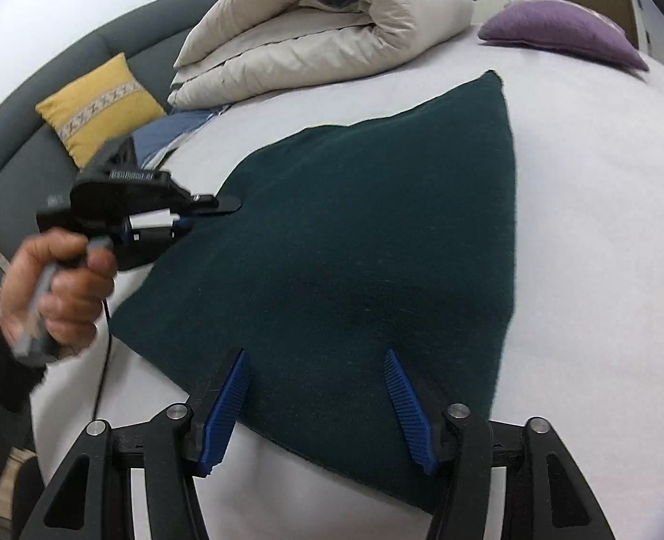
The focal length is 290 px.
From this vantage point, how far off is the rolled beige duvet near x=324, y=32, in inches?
It's about 18.4 in away.
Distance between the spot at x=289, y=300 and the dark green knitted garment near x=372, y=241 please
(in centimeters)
roughly 5.4 cm
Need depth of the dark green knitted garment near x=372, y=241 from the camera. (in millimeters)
Roughly 151 mm.
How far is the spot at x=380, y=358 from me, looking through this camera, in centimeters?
It's 12.4 cm away.
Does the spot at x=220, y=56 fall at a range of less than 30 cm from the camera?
no
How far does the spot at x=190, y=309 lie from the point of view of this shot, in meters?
Close to 0.186 m.
